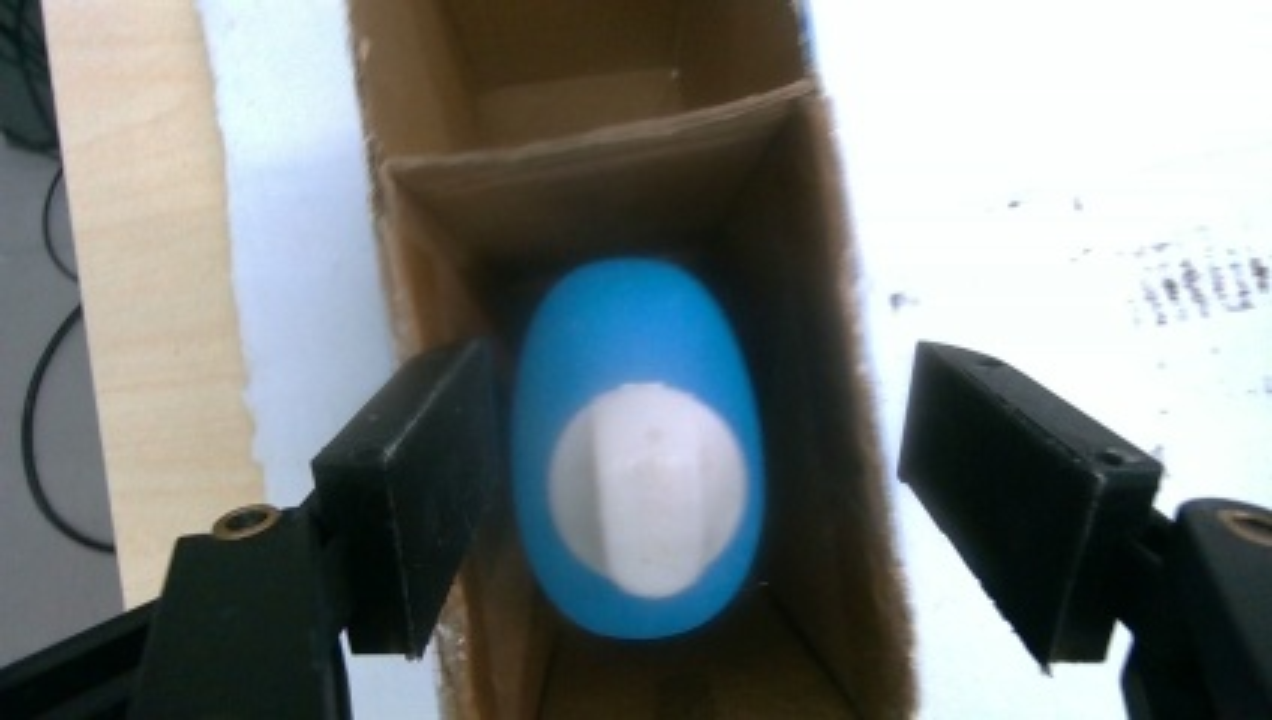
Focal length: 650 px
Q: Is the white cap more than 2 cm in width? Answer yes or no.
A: Yes.
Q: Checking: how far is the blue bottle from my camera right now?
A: About 12.1 cm.
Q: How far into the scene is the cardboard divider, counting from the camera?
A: I'd estimate 14.7 cm.
